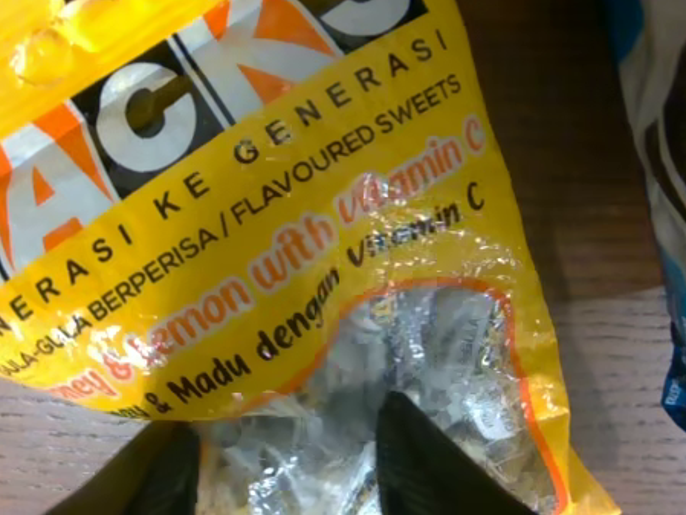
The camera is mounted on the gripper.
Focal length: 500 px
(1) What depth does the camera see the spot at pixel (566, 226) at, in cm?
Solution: I'd estimate 10.5 cm.
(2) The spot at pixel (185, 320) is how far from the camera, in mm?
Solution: It's 70 mm away.
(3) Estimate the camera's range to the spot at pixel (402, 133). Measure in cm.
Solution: Roughly 7.2 cm.
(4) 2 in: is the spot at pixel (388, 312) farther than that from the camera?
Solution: yes
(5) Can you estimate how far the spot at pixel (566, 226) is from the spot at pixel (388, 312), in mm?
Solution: Somewhere around 47 mm.
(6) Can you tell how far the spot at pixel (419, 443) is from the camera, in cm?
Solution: Around 7.5 cm.
